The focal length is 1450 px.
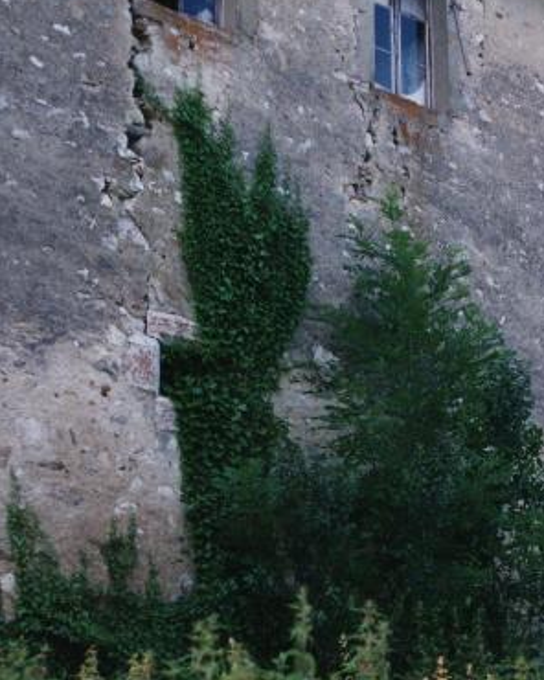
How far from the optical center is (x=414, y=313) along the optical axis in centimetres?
820

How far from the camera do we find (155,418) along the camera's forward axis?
7.93 m

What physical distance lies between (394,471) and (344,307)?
4.71 feet

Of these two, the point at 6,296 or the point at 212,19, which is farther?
the point at 212,19

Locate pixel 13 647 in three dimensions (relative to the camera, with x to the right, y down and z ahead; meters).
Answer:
(-1.05, 1.25, 5.95)

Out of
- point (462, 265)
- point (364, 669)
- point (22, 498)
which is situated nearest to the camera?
point (364, 669)

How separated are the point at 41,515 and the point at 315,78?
3445 millimetres

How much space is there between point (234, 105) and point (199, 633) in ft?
15.1

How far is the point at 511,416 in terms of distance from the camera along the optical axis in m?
8.67

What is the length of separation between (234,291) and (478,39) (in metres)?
3.13

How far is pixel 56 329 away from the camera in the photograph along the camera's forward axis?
25.1ft

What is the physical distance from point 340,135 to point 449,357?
6.27 ft

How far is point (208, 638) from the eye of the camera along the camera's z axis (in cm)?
454

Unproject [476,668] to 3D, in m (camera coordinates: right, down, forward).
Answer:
(1.06, 1.70, 7.46)

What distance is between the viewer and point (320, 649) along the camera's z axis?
7459 millimetres

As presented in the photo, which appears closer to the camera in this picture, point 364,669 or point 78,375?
point 364,669

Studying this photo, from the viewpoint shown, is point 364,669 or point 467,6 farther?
point 467,6

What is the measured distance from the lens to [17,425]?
7416 millimetres

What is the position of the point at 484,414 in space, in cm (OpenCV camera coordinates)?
(122, 43, 831)

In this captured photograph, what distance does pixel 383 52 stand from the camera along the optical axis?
32.4 feet

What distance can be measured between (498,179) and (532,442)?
2174mm

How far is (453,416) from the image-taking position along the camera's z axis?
314 inches

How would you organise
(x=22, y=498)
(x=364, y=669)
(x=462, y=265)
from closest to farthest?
(x=364, y=669), (x=22, y=498), (x=462, y=265)
